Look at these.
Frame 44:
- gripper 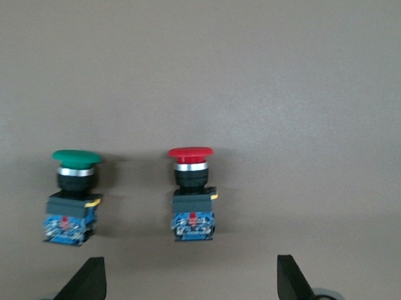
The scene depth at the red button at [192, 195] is 0.250 m.
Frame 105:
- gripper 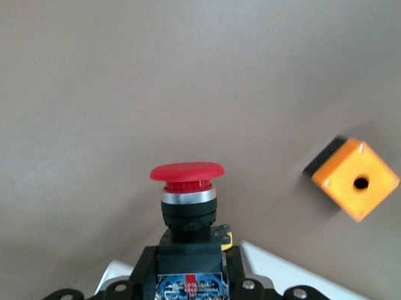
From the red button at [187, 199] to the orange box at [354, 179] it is 0.286 m.
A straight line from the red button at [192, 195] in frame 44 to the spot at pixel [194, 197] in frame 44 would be 0.003 m long.
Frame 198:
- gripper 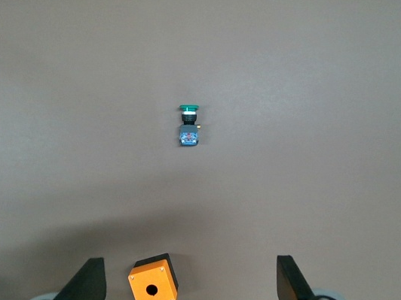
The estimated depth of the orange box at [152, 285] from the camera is 0.558 m.
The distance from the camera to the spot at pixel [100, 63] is 0.581 m.
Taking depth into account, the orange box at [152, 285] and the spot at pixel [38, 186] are 0.305 m apart.
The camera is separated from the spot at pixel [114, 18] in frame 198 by 0.573 m.
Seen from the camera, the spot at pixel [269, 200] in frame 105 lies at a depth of 0.425 m.
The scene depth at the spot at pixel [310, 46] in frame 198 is 0.570 m.
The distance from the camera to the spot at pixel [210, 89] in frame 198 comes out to 0.581 m.
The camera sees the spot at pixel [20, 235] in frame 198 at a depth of 0.611 m.
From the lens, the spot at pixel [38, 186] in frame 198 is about 0.602 m away.
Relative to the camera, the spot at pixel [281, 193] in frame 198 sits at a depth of 0.594 m.
